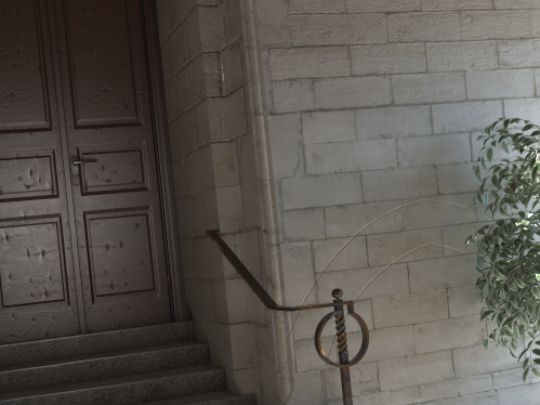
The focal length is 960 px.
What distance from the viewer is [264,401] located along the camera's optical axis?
164 inches

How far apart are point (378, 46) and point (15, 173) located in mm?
1922

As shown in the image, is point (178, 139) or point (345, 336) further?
point (178, 139)

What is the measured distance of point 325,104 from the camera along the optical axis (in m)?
4.07

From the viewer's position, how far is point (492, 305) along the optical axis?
12.8ft

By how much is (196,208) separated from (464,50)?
1.45 m

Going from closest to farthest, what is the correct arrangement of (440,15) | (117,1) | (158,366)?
1. (440,15)
2. (158,366)
3. (117,1)

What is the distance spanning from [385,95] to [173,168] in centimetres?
134

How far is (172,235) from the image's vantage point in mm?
5006

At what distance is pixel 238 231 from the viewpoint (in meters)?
4.32

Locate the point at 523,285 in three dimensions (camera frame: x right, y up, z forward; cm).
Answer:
(98, -32, 370)

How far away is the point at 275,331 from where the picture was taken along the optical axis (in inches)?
157

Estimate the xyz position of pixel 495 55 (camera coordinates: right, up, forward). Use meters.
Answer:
(1.02, 0.66, 4.35)

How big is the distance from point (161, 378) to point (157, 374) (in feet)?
0.45

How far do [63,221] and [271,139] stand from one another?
1.42m

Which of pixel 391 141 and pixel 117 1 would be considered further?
pixel 117 1

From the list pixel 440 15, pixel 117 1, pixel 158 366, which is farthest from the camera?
pixel 117 1

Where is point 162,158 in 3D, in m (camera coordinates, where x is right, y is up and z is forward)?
(-0.56, 0.23, 5.02)

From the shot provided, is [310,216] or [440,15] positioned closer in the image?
[310,216]

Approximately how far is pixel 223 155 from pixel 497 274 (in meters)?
1.33

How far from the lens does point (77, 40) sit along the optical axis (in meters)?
4.94

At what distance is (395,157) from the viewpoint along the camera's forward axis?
4.16 metres

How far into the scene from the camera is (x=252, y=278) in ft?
13.1
